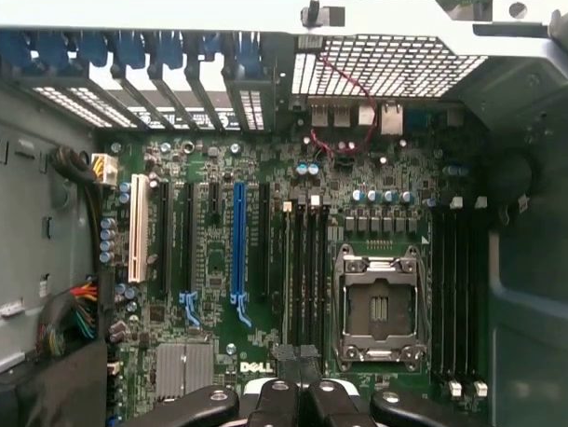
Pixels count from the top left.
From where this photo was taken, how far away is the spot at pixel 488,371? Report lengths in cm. 30.1 centimetres.
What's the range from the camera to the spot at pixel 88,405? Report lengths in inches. 9.8 inches.
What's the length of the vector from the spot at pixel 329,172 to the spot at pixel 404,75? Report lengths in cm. 9.9 centimetres.
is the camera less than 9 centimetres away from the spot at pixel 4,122 No.
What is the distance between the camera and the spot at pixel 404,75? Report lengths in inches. 9.3 inches.
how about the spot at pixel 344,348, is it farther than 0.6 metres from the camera No.
